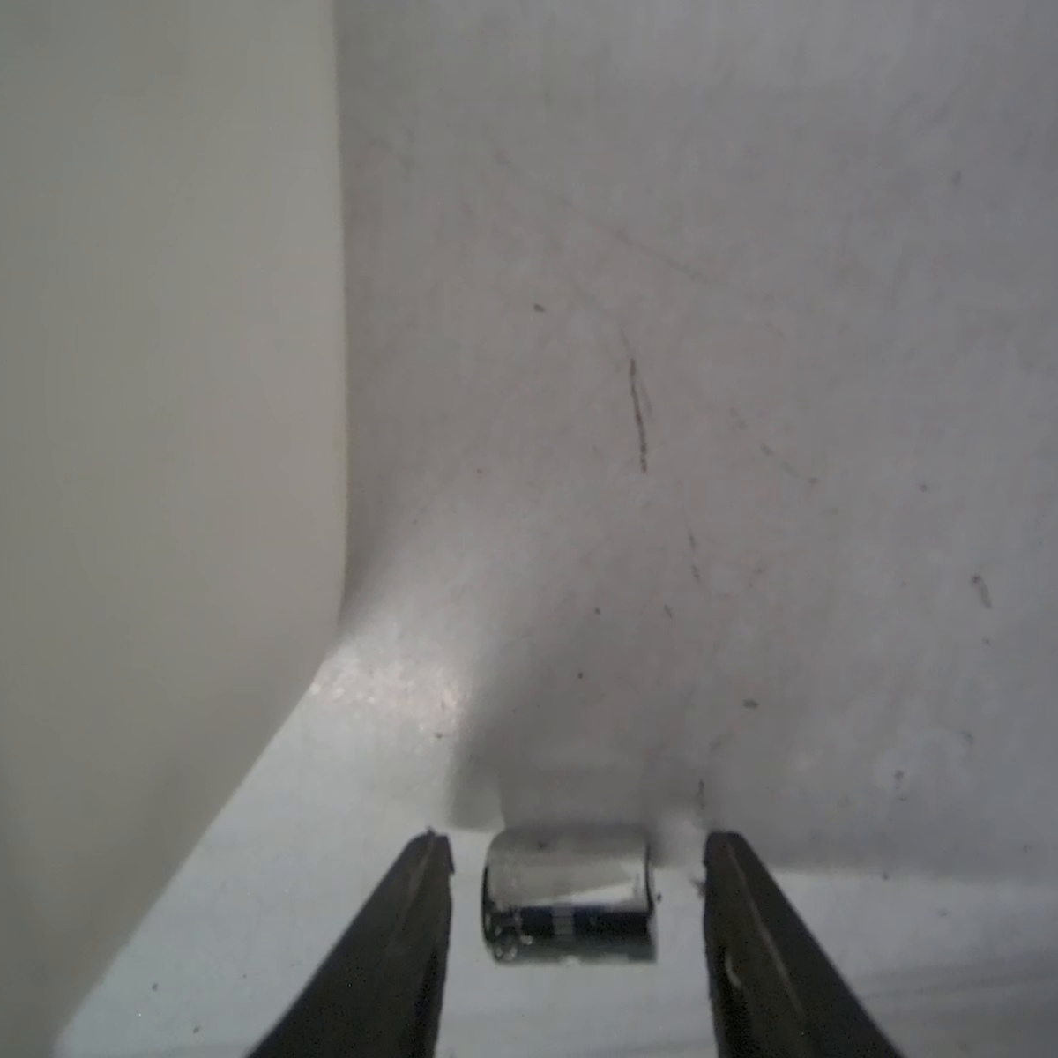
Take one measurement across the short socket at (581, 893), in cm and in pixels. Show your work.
Real size ≈ 2.6 cm
Edge pixels: (481, 895), (654, 892)
Size in pixels = √((654 − 481)² + (895 − 892)²) = 173 px
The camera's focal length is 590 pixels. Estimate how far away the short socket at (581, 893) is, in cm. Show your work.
Depth = focal length × real size ÷ size in pixels = 590 × 2.6 ÷ 173 = 8.9 cm
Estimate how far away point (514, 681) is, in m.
0.093
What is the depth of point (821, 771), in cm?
9.2
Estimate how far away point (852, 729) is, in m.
0.089
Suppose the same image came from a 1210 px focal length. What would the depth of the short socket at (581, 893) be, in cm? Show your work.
Depth = focal length × real size ÷ size in pixels = 1210 × 2.6 ÷ 173 = 18.2 cm
